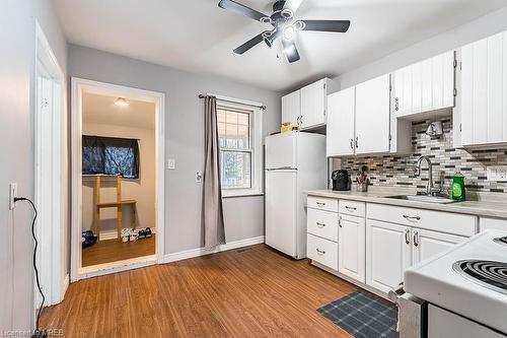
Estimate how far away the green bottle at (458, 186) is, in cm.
203.5
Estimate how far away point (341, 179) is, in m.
2.97
